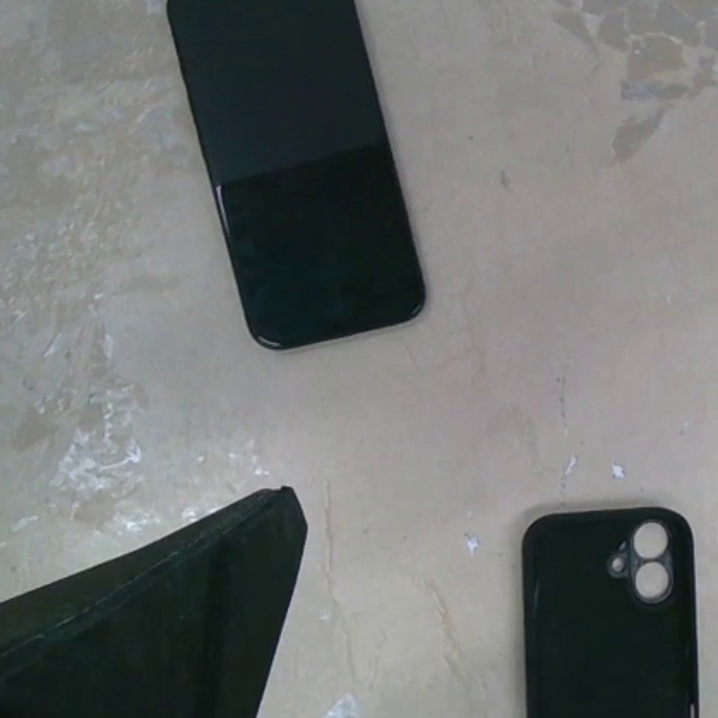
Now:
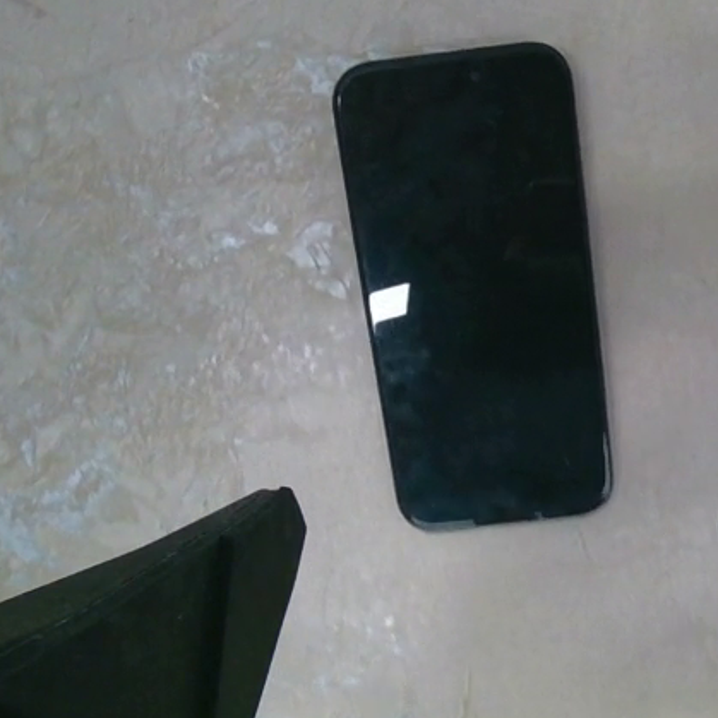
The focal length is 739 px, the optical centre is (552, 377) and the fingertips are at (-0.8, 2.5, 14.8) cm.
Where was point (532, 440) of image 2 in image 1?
[357, 263]
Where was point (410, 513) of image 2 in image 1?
[259, 334]
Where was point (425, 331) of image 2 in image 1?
[260, 184]
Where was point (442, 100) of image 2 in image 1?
[258, 9]
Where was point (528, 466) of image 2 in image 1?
[357, 286]
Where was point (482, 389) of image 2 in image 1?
[312, 226]
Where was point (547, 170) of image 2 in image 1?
[343, 57]
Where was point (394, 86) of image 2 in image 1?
out of view
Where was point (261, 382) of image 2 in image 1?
[117, 243]
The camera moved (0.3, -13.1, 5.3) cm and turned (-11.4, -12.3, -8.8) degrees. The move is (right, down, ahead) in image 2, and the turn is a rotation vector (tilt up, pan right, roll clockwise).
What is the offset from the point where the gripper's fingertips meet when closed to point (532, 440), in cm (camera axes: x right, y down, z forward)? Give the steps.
Match in image 1: (357, 263)
Lens distortion: small
Corrected for the turn = (357, 263) rotated by (11.4, 12.3, 8.8) degrees = (545, 94)
Disparity in y = 94 - 440 = -346 px
Pixels from centre = 94 - 377 = -283 px
Depth = (focal length · move down - pixels from centre · move ahead) / disparity = (739 · (-13.1) - (-283) · 5.3) / (-346) = (-9680.9 - (-1499.9)) / (-346) = -8181 / (-346) = 23.6 cm
Right of the camera = (x - centre x) · depth / focal length = (532 - 552) · 23.6 / 739 = -0.6 cm
Down from the camera = (y - centre y) · depth / focal length = (440 - 377) · 23.6 / 739 = 2.0 cm
Offset = (right, down, depth) - fingertips = (-0.6, 2.0, 23.6) - (-0.8, 2.5, 14.8) = (0.2, -0.5, 8.8) cm
Is that point where the fingertips would close? no
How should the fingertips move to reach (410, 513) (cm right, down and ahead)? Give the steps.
Match in image 1: (259, 334)
Lens distortion: small
Corrected for the turn = (259, 334) rotated by (11.4, 12.3, 8.8) degrees = (444, 158)
Disparity in y = 158 - 513 = -355 px
Pixels from centre = 158 - 377 = -219 px
Depth = (focal length · move down - pixels from centre · move ahead) / disparity = (739 · (-13.1) - (-219) · 5.3) / (-355) = (-9680.9 - (-1160.7)) / (-355) = -8520.2 / (-355) = 24.0 cm
Right of the camera = (x - centre x) · depth / focal length = (410 - 552) · 24.0 / 739 = -4.6 cm
Down from the camera = (y - centre y) · depth / focal length = (513 - 377) · 24.0 / 739 = 4.4 cm
Offset = (right, down, depth) - fingertips = (-4.6, 4.4, 24.0) - (-0.8, 2.5, 14.8) = (-3.8, 1.9, 9.2) cm
Is that point where the fingertips would close? no
